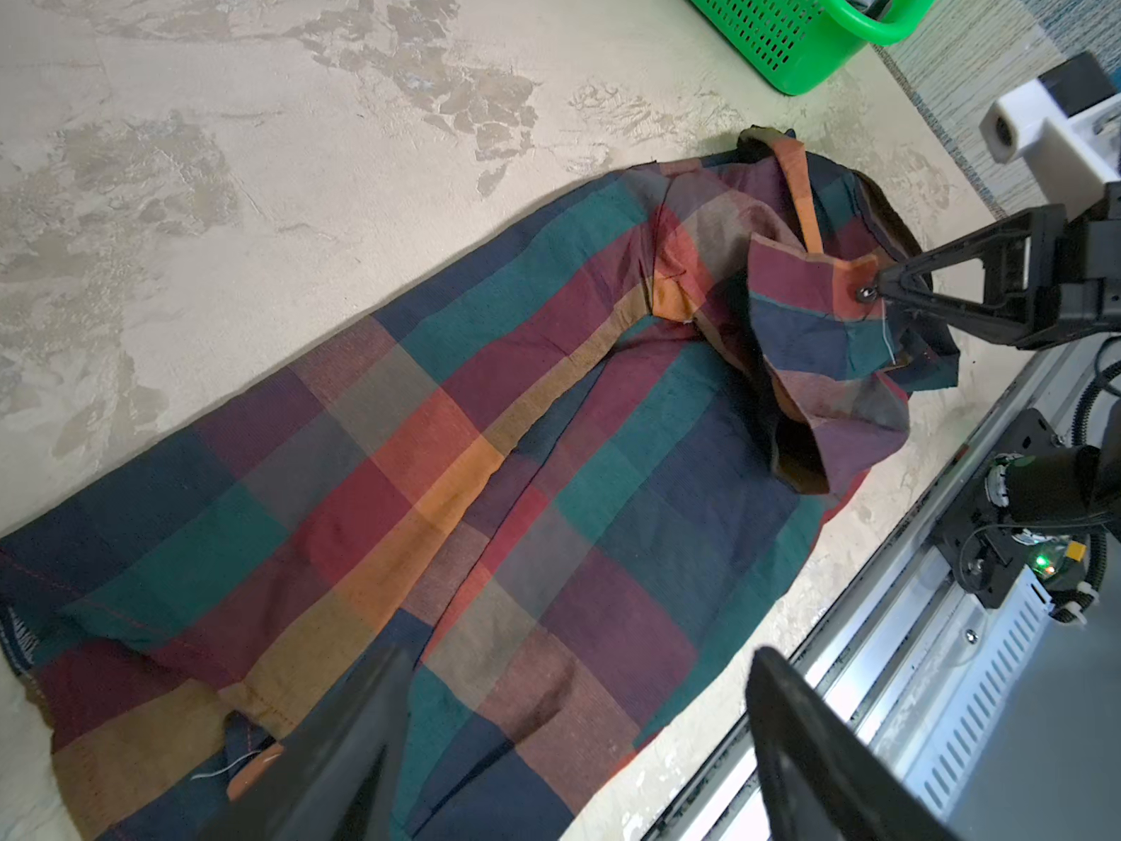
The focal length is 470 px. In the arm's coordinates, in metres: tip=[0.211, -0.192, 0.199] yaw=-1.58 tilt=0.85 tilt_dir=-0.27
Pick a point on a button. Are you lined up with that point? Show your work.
Button: pixel (867, 293)
Where the gripper would land if lowered vertically: (479, 623)
Offset right in the image ~ 0.240 m
Offset up in the image ~ 0.189 m
Image right, in the arm's axes = (cos(yaw), sin(yaw)) = (cos(-1.58), sin(-1.58)) = (-0.009, -1.000)
Image up, in the arm's axes = (-sin(yaw), cos(yaw)) = (1.000, -0.009)
Move = offset right * image right + offset up * image up = 0.240 * (-0.009, -1.000) + 0.189 * (1.000, -0.009) = (0.187, -0.242) m
Target = tip + move = (0.211, -0.192) + (0.187, -0.242) = (0.398, -0.434) m
Length of the move = sqrt(0.187**2 + (-0.242)**2) = 0.306 m
Lined up (within 0.02 m)? 0.306 >= 0.02, so no
